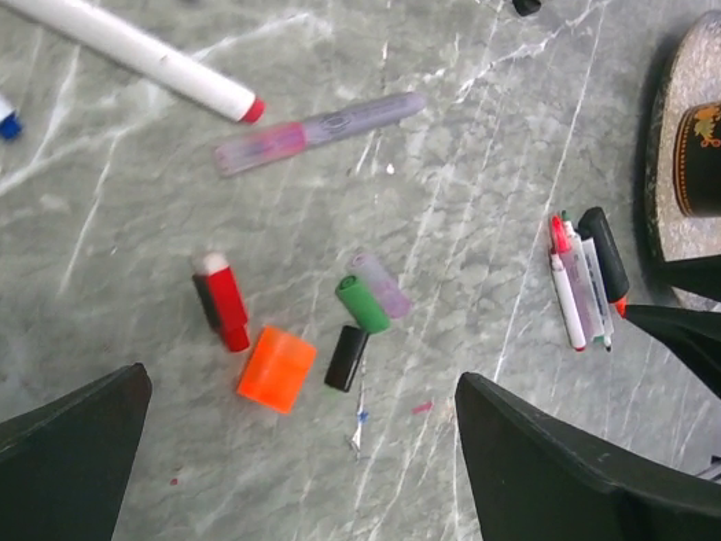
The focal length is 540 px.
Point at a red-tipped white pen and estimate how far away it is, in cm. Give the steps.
Location: (54, 6)
Opposite edges: (111, 58), (129, 23)
Size in the image = √((129 − 111)² + (58 − 23)²) = 39 px
True size ≈ 1.3 cm
Depth = focal length × true size ÷ size in the image = 540 × 1.3 ÷ 39 = 18.0 cm
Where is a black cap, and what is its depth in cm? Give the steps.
Location: (353, 338)
Opposite edges: (335, 387), (357, 328)
Size in the image = √((357 − 335)² + (387 − 328)²) = 63 px
True size ≈ 3.0 cm
Depth = focal length × true size ÷ size in the image = 540 × 3.0 ÷ 63 = 25.7 cm
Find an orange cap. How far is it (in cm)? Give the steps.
Location: (283, 359)
Opposite edges: (262, 403), (292, 335)
Size in the image = √((292 − 262)² + (403 − 335)²) = 74 px
True size ≈ 3.0 cm
Depth = focal length × true size ÷ size in the image = 540 × 3.0 ÷ 74 = 21.9 cm
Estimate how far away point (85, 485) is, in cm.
11.2
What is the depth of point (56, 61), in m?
0.172
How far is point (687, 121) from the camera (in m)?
0.467
